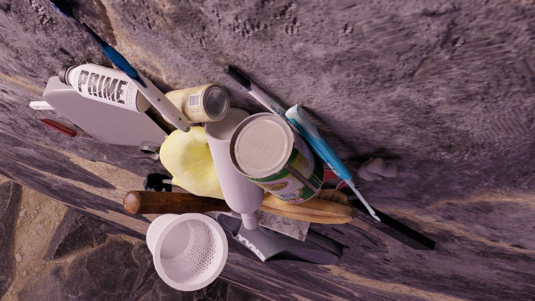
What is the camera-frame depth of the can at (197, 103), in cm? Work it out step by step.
Opposite edges: (174, 104), (228, 94)
True size across the line of sight: about 6.0 cm
Size in pixels = sqrt((228 - 174)^2 + (104 - 94)^2) = 55 px
Focal length: about 460 px
Distance = focal length * true size / size in pixels = 460 * 6.0 / 55 = 50.2 cm
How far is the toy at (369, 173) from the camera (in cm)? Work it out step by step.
Opposite edges: (351, 179), (399, 167)
True size across the line of sight: about 5.5 cm
Size in pixels = sqrt((399 - 351)^2 + (179 - 167)^2) = 49 px
Distance = focal length * true size / size in pixels = 460 * 5.5 / 49 = 51.6 cm
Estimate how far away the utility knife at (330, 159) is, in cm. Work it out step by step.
Opposite edges: (287, 110), (380, 219)
True size across the line of sight: about 14.9 cm
Size in pixels = sqrt((380 - 287)^2 + (219 - 110)^2) = 143 px
Distance = focal length * true size / size in pixels = 460 * 14.9 / 143 = 47.9 cm
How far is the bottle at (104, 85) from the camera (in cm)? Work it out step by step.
Opposite edges: (59, 74), (147, 99)
True size across the line of sight: about 10.8 cm
Size in pixels = sqrt((147 - 59)^2 + (99 - 74)^2) = 91 px
Distance = focal length * true size / size in pixels = 460 * 10.8 / 91 = 54.6 cm
